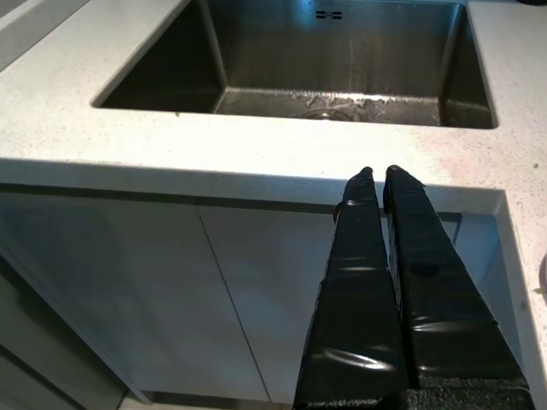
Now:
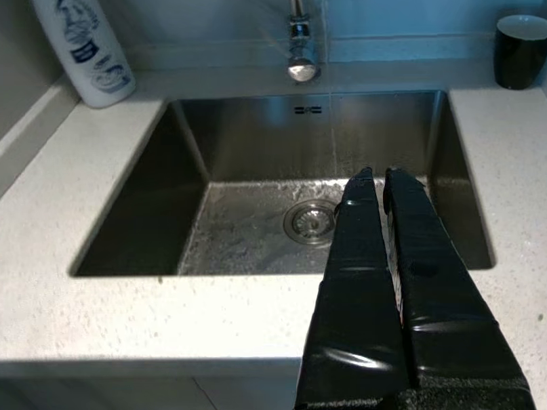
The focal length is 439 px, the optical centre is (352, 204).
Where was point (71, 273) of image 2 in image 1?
[94, 105]
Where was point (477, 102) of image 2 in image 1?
[495, 12]
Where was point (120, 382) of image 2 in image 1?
[131, 208]
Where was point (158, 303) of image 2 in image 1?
[174, 129]
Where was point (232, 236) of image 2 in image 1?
hidden
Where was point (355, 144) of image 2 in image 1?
[371, 56]
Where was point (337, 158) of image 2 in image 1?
[353, 69]
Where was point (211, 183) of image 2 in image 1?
[227, 88]
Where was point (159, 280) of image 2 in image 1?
[176, 114]
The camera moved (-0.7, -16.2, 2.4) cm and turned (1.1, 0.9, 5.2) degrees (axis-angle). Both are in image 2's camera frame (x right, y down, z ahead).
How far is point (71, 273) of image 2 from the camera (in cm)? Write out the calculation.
Same point in image 1: (94, 105)
Lens distortion: small
With the camera's turn undone = (94, 105) rotated by (-1.1, -0.9, -5.2) degrees = (78, 137)
Parallax in y = 137 - 273 = -136 px
Pixels from centre = 137 - 204 = -67 px
Depth = (focal length × move down - pixels from centre × move ahead) / parallax = (439 × (-16.2) - (-67) × 2.4) / (-136) = (-7111.8 - (-160.8)) / (-136) = -6951 / (-136) = 51.1 cm
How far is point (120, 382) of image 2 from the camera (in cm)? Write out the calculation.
Same point in image 1: (131, 208)
Lens distortion: small
With the camera's turn undone = (131, 208) rotated by (-1.1, -0.9, -5.2) degrees = (124, 237)
Parallax in y = 237 - 382 = -145 px
Pixels from centre = 237 - 204 = 33 px
Depth = (focal length × move down - pixels from centre × move ahead) / parallax = (439 × (-16.2) - 33 × 2.4) / (-145) = (-7111.8 - 79.2) / (-145) = -7191 / (-145) = 49.6 cm
